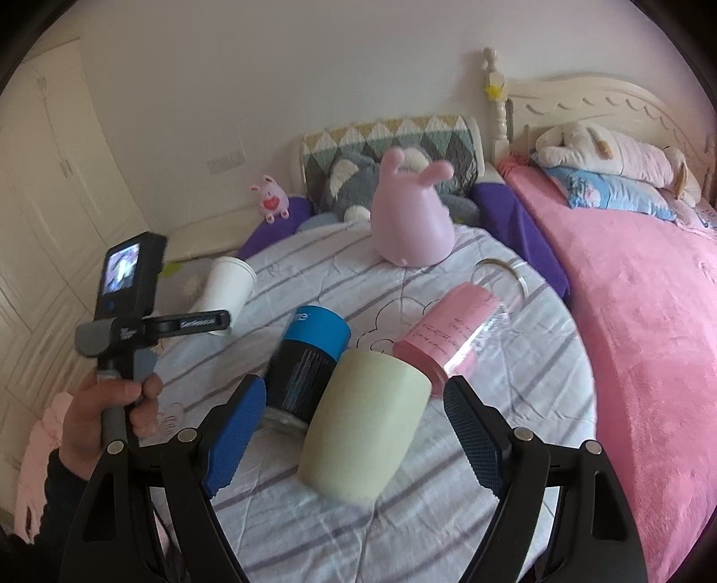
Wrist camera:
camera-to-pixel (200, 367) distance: 31.3 cm.
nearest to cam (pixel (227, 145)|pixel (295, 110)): Pixel (295, 110).
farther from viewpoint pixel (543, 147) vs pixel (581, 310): Pixel (543, 147).
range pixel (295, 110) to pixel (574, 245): 117.2 cm.
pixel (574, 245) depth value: 51.8 cm.
